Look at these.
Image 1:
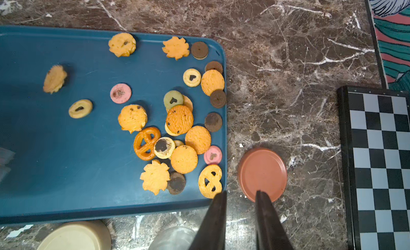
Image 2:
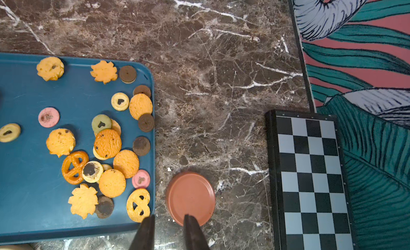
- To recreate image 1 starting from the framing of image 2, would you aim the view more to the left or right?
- Left
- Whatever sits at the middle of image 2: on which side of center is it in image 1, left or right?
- Right
